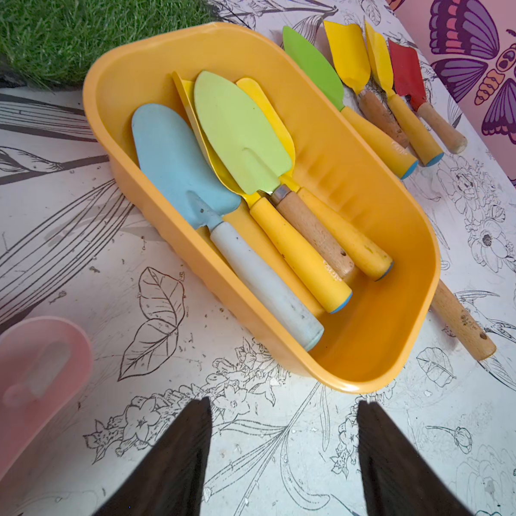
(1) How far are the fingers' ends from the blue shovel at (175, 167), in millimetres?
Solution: 165
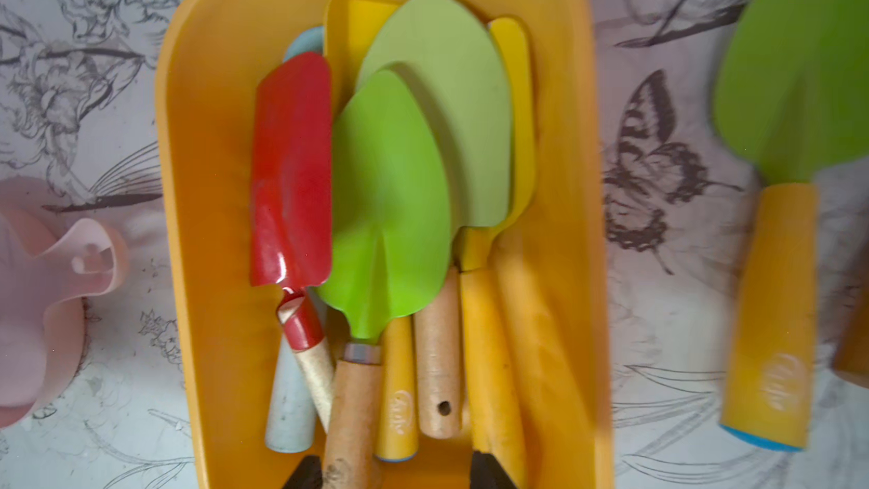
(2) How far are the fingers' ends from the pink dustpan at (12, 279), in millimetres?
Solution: 315
